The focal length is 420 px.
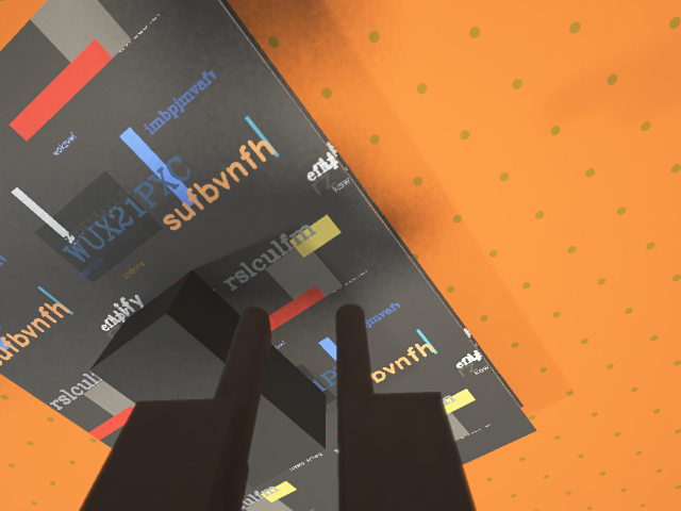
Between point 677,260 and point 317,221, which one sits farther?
point 677,260

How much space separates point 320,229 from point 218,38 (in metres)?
0.067

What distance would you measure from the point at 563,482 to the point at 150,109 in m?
0.287

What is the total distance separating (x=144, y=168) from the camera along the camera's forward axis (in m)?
0.140

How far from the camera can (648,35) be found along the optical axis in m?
0.140

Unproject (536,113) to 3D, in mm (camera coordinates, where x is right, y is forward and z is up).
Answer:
(70, 151, 51)

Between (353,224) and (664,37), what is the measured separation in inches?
4.75

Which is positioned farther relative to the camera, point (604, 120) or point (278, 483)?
point (278, 483)

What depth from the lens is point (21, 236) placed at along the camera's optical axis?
0.150 m

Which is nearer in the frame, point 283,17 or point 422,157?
point 283,17

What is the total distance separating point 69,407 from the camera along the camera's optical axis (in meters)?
0.188

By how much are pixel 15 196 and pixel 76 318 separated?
0.051 m

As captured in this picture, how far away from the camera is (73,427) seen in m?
0.217

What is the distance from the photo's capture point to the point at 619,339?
19.9cm

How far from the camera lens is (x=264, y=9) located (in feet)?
0.439

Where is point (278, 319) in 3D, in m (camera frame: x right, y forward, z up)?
(-0.025, 0.169, -0.026)

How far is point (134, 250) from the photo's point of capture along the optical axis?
154 millimetres

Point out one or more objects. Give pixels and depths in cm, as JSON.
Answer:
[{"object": "block", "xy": [190, 366], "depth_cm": 14.3}, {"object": "book", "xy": [214, 193], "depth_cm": 14.4}]
